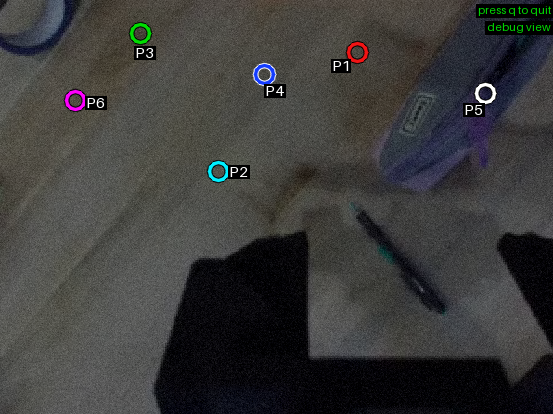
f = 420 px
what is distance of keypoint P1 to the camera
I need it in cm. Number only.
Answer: 42.9
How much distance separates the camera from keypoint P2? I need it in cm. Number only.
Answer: 46.1
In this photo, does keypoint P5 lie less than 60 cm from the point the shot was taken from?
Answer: yep
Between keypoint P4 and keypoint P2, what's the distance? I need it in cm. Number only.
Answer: 11.4
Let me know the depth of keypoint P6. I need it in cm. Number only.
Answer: 49.8
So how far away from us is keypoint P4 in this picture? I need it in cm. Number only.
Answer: 45.0
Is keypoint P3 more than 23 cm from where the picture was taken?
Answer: yep
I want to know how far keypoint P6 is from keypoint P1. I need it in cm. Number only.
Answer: 32.1
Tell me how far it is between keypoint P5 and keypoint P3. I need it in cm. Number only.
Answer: 37.0
